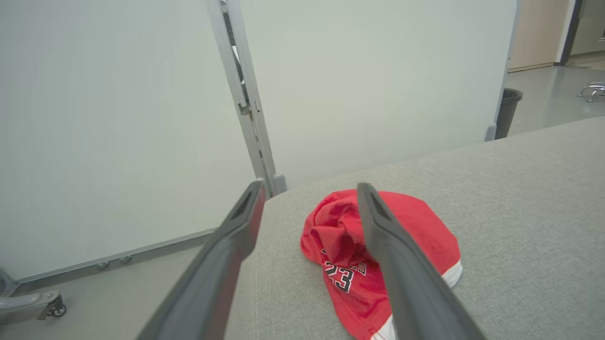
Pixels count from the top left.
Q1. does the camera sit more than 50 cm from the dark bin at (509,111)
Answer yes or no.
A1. Yes

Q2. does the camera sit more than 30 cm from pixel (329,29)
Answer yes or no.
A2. Yes

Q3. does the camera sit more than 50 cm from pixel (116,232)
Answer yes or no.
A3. Yes

